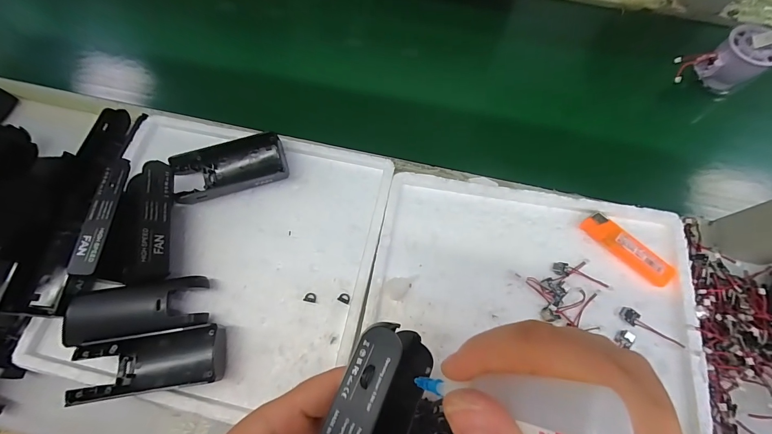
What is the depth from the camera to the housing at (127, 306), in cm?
26.8
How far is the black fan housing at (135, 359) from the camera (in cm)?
25.8
